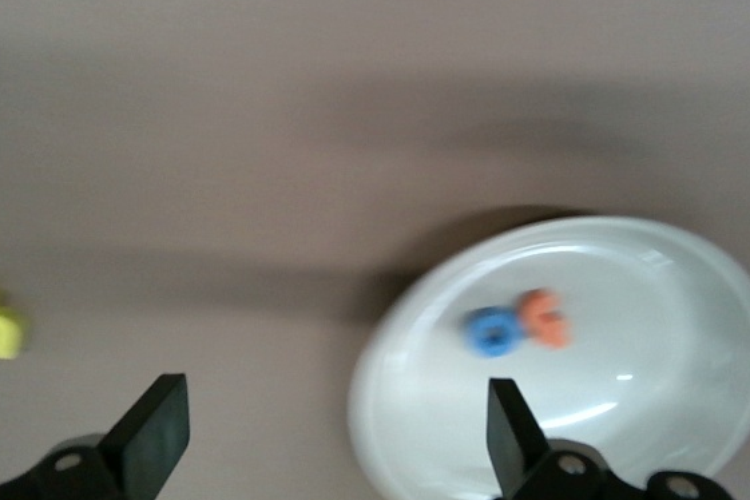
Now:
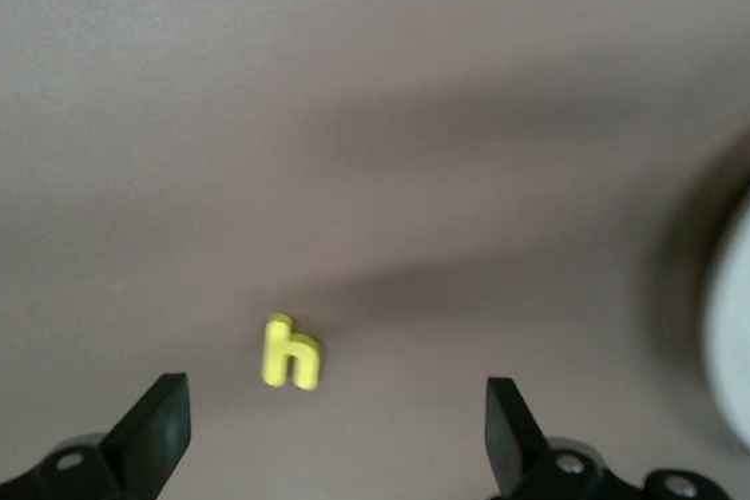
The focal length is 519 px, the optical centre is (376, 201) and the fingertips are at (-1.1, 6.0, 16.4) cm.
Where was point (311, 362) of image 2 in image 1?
[9, 335]
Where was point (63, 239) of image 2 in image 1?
out of view
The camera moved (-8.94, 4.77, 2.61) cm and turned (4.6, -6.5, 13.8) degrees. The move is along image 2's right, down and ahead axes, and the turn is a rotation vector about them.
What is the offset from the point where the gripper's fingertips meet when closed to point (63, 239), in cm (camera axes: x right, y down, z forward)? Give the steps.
Match in image 1: out of view, so can't triangulate
Depth ~ 22.3 cm
Right of the camera ~ -13.6 cm
Down from the camera ~ 1.7 cm
From the fingertips = (right, down, depth) - fingertips = (-13.6, 1.7, 22.3) - (-1.1, 6.0, 16.4) = (-12.5, -4.3, 5.9) cm
Between the fingers? no
